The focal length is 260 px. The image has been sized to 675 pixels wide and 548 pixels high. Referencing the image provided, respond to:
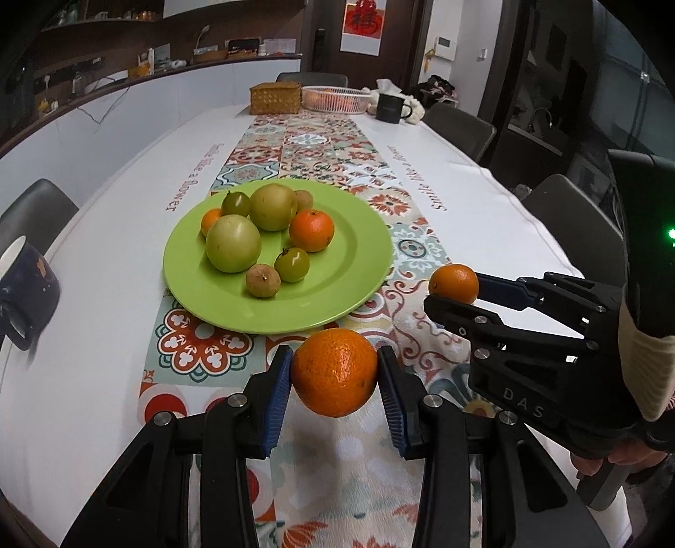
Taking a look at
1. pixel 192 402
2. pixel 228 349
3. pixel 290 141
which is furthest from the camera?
pixel 290 141

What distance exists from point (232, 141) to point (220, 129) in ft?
0.512

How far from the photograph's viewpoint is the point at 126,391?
0.446ft

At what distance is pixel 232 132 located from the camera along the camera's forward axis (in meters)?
0.518

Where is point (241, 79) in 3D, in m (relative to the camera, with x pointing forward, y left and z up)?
(1.261, 0.637, 1.412)

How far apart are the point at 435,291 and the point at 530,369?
0.089 metres

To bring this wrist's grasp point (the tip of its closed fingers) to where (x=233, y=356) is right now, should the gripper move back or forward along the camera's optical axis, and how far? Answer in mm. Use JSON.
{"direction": "forward", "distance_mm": 41}

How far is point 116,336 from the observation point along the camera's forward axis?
16.3cm

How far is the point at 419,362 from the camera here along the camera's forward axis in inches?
7.19

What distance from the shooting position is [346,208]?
0.280 m

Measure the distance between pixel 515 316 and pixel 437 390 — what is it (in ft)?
0.441

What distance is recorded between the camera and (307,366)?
0.321 feet

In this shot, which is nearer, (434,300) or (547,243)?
(434,300)

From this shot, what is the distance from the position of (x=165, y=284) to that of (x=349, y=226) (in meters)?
0.192

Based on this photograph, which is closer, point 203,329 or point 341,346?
point 341,346

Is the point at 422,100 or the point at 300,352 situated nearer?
the point at 300,352

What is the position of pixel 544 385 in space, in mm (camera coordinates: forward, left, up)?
(72, -83, -39)

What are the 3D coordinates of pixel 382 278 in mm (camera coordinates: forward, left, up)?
(206, -38, 7)

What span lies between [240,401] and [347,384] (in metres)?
0.040

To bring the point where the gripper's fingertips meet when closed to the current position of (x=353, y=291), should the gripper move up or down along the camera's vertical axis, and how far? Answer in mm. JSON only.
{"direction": "up", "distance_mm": 31}

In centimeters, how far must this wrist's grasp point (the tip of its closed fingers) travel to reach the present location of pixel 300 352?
2.8

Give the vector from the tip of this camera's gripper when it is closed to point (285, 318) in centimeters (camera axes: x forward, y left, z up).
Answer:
(4.6, 3.4, 1.2)

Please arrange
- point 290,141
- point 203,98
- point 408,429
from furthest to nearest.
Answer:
point 203,98 → point 290,141 → point 408,429

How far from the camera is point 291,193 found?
239 mm

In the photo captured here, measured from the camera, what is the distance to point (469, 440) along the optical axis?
0.061 metres

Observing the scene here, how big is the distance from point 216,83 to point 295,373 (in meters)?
1.999

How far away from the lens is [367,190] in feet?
1.147
